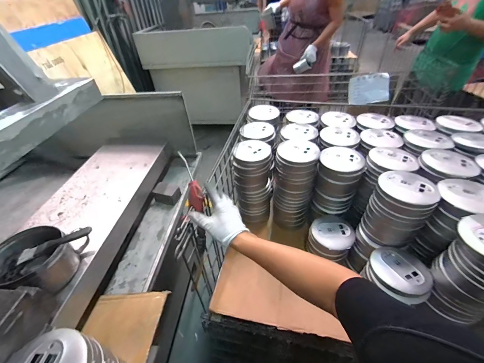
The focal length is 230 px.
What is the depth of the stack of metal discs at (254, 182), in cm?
93.2
